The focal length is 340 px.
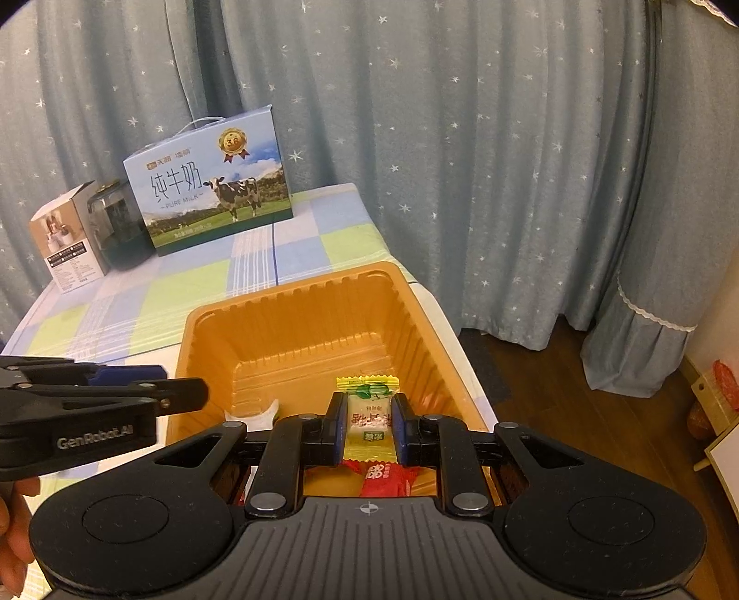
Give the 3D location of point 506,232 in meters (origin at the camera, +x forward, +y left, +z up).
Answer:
(1.016, -0.438, 0.276)

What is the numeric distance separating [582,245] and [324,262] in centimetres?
104.8

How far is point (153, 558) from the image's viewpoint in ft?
0.118

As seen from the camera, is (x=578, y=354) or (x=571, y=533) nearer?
(x=571, y=533)

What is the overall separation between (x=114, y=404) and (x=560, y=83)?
104.2cm

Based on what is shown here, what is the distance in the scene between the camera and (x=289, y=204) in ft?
1.890

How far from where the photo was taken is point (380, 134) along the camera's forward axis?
0.716 m

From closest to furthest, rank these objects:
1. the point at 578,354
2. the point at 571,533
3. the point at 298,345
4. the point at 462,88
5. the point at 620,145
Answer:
the point at 571,533 → the point at 298,345 → the point at 462,88 → the point at 620,145 → the point at 578,354

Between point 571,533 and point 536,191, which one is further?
point 536,191

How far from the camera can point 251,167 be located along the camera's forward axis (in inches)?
20.32

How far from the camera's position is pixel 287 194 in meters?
0.566

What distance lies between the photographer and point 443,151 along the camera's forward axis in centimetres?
77.7

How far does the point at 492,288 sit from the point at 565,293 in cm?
26.6

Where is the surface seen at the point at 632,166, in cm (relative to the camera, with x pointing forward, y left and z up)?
(79.2, -85.4, 49.7)

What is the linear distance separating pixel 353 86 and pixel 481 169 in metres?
0.443

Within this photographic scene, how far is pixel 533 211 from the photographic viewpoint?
919 millimetres

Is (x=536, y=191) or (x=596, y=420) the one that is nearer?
(x=536, y=191)

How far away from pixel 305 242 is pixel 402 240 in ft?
1.469

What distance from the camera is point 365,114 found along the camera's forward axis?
680mm

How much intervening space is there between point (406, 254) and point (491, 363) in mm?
587

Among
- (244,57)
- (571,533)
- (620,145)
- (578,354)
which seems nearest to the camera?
(571,533)

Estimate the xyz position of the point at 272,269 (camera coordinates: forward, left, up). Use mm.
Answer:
(471, 135, 71)

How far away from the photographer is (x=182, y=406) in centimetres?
16.0
